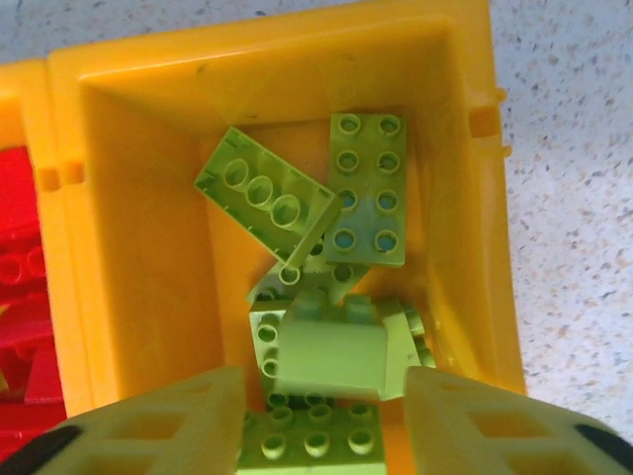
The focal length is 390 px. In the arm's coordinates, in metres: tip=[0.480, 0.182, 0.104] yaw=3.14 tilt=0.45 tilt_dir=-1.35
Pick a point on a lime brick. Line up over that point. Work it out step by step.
Lime brick: pixel (331, 350)
Going straight down, the gripper lands at: (332, 350)
Error right in the image ≈ 0.000 m
Error up in the image ≈ 0.000 m
Image right, in the arm's axes = (cos(yaw), sin(yaw)) = (cos(3.14), sin(3.14)) = (-1.000, 0.002)
Image up, in the arm's axes = (-sin(yaw), cos(yaw)) = (-0.002, -1.000)
Move = error right * image right + error up * image up = 0.000 * (-1.000, 0.002) + 0.000 * (-0.002, -1.000) = (0.000, 0.000) m
New position = tip + move = (0.480, 0.182) + (0.000, 0.000) = (0.480, 0.182) m
Length of the move = sqrt(0.000^2 + 0.000^2) = 0.000 m
Lined up already (within 0.02 m)? 0.000 < 0.02, so yes
